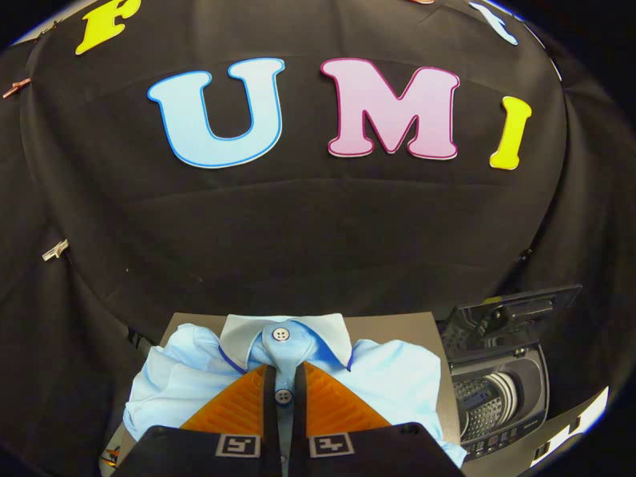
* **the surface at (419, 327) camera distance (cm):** 31
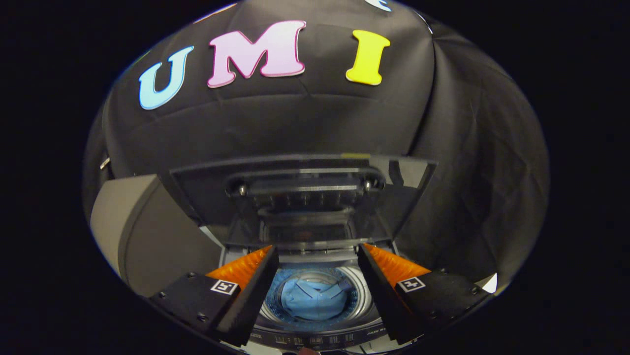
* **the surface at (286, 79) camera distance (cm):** 43
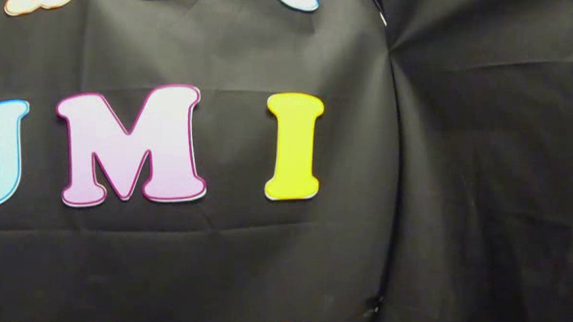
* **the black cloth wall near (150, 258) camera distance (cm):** 67
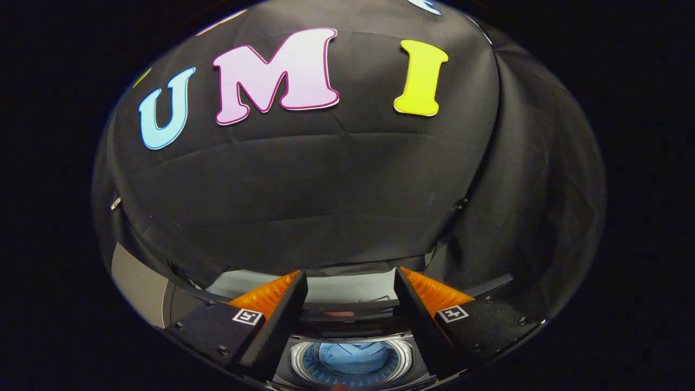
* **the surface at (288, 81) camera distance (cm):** 33
